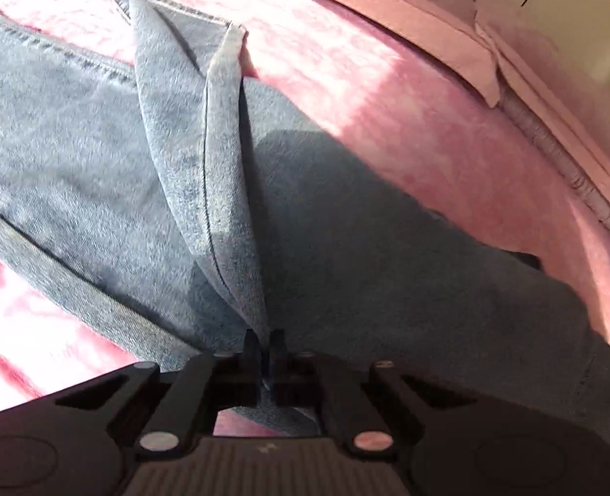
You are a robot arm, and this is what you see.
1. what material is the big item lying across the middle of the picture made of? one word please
denim
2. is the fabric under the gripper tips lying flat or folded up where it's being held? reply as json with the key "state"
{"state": "folded"}
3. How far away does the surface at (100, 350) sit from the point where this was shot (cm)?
13.8 centimetres
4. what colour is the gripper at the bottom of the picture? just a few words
black with grey parts
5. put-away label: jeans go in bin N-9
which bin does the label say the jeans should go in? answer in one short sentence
the jeans should go in bin N-9.
